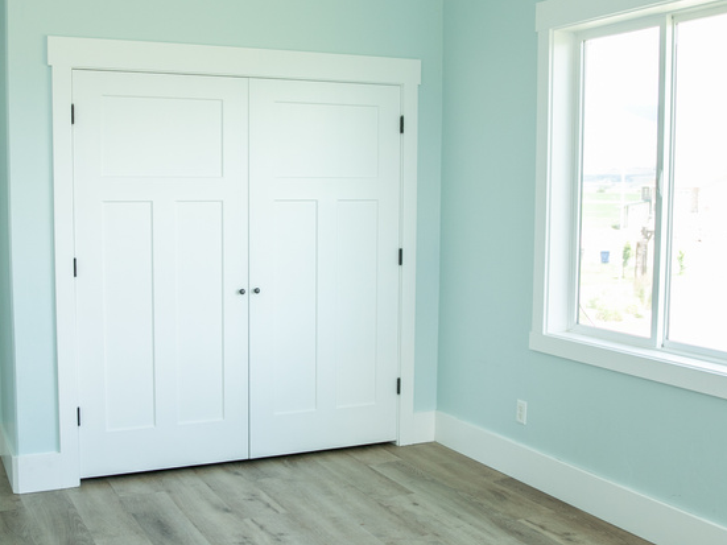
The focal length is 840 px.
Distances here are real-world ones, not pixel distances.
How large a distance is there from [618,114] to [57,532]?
9.50 feet

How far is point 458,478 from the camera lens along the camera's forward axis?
4.08 meters

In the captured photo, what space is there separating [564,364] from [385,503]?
3.29 feet

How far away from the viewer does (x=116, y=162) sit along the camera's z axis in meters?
3.84

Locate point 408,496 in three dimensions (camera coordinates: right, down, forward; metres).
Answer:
(0.20, 1.01, 3.81)

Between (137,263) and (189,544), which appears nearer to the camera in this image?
(189,544)

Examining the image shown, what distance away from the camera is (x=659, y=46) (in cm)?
344

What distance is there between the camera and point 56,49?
3.67 metres

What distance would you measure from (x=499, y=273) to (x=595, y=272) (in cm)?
53

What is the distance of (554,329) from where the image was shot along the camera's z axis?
3.92 metres

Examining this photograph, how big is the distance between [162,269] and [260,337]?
0.61 meters

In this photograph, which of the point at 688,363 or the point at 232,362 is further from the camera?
the point at 232,362

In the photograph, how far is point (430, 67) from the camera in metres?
4.55

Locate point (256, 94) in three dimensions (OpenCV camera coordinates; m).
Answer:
(-0.53, -0.88, 4.13)

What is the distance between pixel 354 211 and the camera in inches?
173

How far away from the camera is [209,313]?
4078 millimetres

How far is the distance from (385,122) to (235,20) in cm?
94

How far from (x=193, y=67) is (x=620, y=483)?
264 centimetres

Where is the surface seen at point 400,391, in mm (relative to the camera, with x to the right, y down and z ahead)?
(195, 645, 4593)

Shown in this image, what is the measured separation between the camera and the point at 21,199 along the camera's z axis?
368cm
